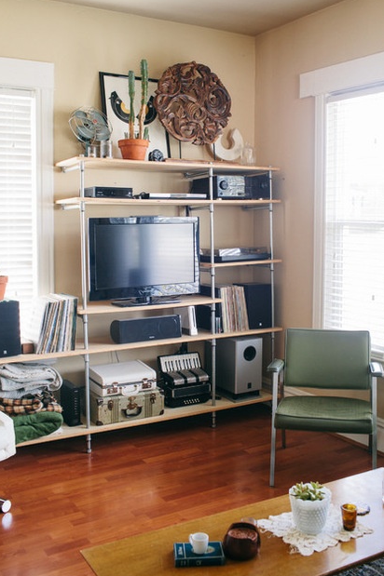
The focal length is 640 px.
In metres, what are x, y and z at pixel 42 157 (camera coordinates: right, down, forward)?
(-0.90, -0.79, 3.88)

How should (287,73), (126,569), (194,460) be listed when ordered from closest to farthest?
(126,569), (194,460), (287,73)

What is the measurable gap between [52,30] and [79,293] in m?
1.60

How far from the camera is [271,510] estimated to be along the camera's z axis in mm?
2307

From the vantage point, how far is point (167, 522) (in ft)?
9.61

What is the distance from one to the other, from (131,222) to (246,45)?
168cm

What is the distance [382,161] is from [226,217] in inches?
50.9

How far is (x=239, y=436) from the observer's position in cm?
402

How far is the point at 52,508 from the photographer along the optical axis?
10.1 ft

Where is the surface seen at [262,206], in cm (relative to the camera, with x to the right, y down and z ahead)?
(50, -59, 459)

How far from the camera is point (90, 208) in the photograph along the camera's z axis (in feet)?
13.3

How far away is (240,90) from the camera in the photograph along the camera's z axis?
4590mm

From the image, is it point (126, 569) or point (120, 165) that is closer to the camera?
point (126, 569)

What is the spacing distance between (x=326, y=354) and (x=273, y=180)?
1.43 meters

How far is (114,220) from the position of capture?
12.6 ft

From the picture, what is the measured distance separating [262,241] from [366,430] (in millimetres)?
1863

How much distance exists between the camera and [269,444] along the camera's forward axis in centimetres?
389

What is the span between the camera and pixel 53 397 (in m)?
3.73

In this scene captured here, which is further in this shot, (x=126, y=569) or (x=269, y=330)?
(x=269, y=330)

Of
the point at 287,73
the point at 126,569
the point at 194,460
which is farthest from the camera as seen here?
the point at 287,73

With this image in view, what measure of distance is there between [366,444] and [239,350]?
3.25 ft

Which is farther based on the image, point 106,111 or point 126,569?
point 106,111

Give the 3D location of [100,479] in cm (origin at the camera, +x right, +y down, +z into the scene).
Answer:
(-49, 102, 340)
